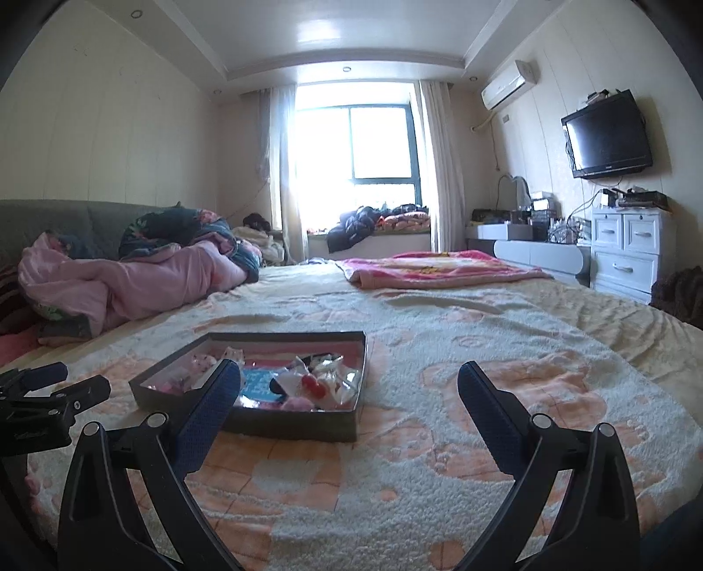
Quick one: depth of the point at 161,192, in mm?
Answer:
1807 mm.
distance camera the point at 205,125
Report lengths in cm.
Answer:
238.1 cm.
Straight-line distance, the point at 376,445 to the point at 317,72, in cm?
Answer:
330.9 cm.
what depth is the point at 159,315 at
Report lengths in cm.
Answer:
73.2 cm.
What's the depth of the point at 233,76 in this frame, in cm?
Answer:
205.2 cm.
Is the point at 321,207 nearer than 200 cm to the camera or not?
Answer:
No.
